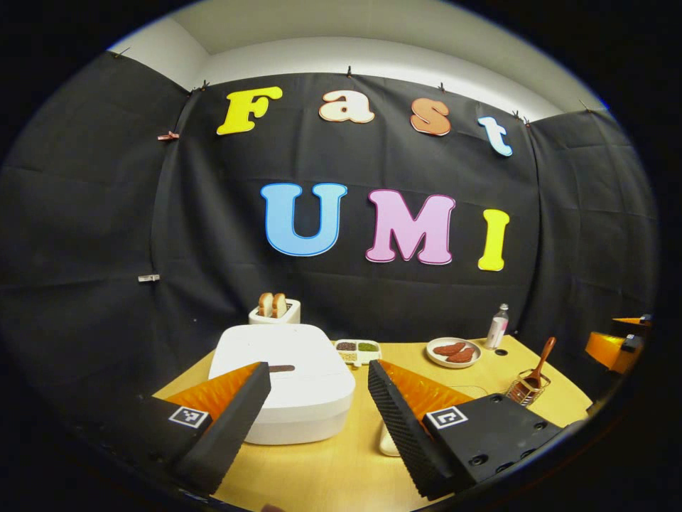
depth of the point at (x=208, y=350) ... 80.6 centimeters
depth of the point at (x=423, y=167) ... 81.8 centimeters
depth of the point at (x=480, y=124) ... 77.8 centimeters
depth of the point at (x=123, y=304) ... 54.9 centimeters
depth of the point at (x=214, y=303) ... 82.5 centimeters
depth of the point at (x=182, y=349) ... 77.6 centimeters
